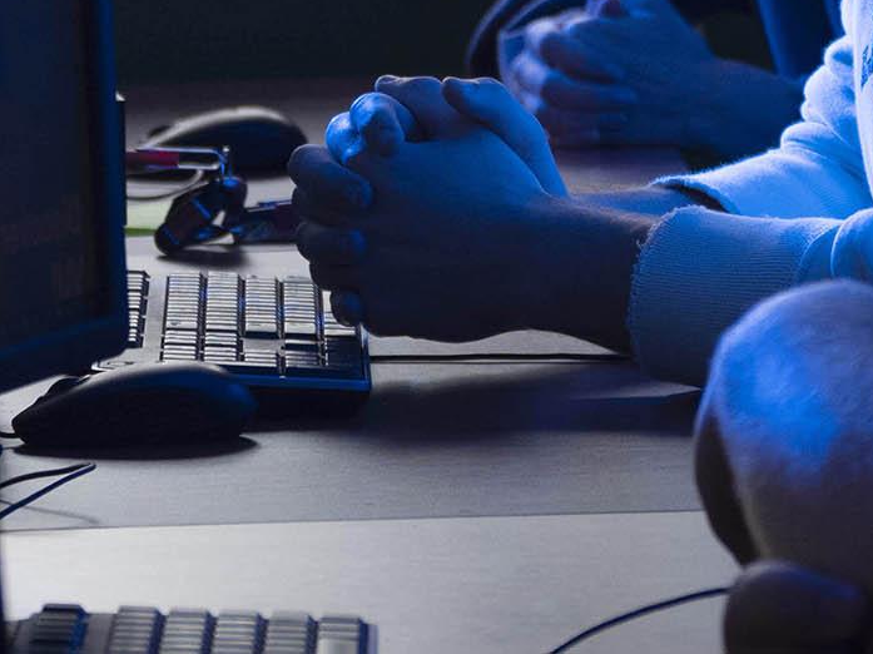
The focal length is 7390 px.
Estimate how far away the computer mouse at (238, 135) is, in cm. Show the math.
Opposite edges: (155, 131), (283, 170)
Real size ≈ 6.7 cm
Apparent size = √((283 − 155)² + (170 − 131)²) = 134 px
Distance = focal length × real size / apparent size = 7390 × 6.7 / 134 = 369.5 cm
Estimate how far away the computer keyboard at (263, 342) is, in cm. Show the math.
Opposite edges: (128, 333), (369, 353)
Real size ≈ 10.8 cm
Apparent size = √((369 − 128)² + (353 − 333)²) = 242 px
Distance = focal length × real size / apparent size = 7390 × 10.8 / 242 = 329.8 cm
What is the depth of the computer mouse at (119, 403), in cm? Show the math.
Opposite edges: (12, 422), (255, 403)
Real size ≈ 10.4 cm
Apparent size = √((255 − 12)² + (422 − 403)²) = 244 px
Distance = focal length × real size / apparent size = 7390 × 10.4 / 244 = 315.0 cm
